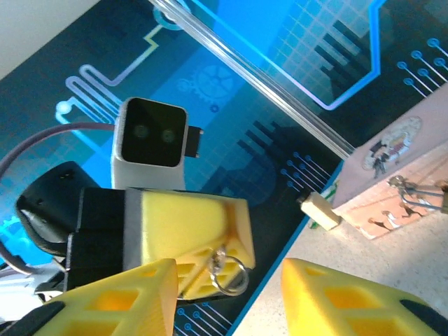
If you stretched a string from the surface at (357, 255) straight to the beige block at (320, 210), how long would it be?
A. 144 mm B. 586 mm C. 72 mm D. 291 mm

A. 144 mm

Measured from the camera, is the surface at (148, 145) farther than the beige block at (320, 210)?
A. Yes B. No

B. No

Estimate depth: the surface at (88, 108).
A. 812 mm B. 391 mm C. 188 mm

A. 812 mm

I'd like to know how much farther the surface at (241, 126) is than the surface at (172, 318) from where the camera is.
A. 95 mm B. 794 mm C. 391 mm D. 192 mm

B. 794 mm

is the surface at (357, 255) further away than 890 mm from cam
A. Yes B. No

B. No

what's the real distance the surface at (172, 318) to the surface at (241, 126)
A. 485 mm B. 287 mm C. 819 mm

C. 819 mm

